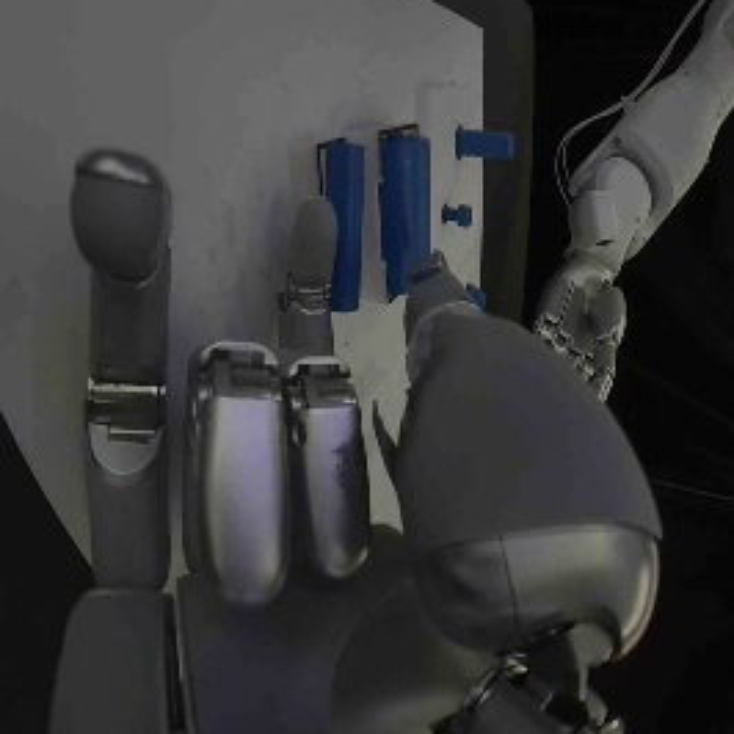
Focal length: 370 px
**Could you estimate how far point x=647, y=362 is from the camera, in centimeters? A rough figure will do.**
78

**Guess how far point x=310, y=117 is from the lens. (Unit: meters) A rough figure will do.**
0.13

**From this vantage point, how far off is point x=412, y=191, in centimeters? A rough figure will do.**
15

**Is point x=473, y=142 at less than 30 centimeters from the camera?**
yes

